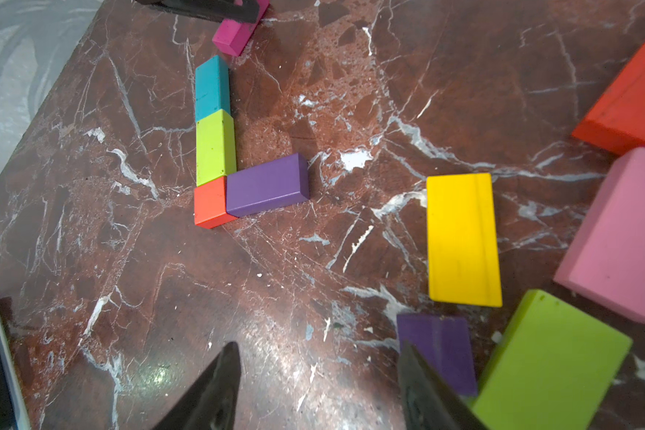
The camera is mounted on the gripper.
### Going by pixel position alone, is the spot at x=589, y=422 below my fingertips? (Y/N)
Y

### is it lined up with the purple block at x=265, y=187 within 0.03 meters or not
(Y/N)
N

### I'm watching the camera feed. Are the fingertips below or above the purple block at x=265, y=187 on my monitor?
below

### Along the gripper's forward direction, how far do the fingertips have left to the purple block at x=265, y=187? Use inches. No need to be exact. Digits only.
4

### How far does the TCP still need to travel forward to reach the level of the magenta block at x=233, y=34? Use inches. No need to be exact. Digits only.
8

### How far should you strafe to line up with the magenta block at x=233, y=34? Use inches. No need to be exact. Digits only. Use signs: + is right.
-3

